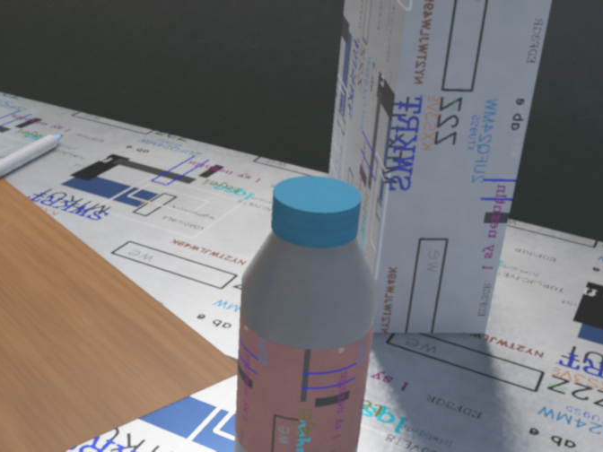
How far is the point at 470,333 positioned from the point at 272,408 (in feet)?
0.524

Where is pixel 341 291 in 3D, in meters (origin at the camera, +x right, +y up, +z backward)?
(0.013, -0.022, -0.283)

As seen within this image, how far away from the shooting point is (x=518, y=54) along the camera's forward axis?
36.4 cm

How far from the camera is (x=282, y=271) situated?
28.3cm

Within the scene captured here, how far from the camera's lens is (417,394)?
380 mm

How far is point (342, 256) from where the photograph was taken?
0.284 meters

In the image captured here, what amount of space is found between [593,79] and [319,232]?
1.472 feet

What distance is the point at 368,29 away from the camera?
16.77 inches

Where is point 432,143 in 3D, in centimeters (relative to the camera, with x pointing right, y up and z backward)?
(5.8, 3.7, -37.8)

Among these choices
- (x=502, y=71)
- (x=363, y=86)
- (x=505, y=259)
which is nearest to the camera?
(x=502, y=71)

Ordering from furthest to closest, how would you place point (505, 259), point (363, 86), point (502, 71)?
point (505, 259), point (363, 86), point (502, 71)

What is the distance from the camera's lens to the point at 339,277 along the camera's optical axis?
0.283m

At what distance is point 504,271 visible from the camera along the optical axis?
0.489 meters

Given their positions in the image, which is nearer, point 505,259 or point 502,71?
point 502,71

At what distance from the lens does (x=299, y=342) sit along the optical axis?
0.285m

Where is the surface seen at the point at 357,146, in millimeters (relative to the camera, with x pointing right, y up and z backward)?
(30, 42, -449)

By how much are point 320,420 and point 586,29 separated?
0.453 metres

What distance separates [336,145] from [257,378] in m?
0.246

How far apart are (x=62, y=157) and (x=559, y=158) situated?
1.270ft

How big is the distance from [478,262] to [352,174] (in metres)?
0.091

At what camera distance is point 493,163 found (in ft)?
1.266
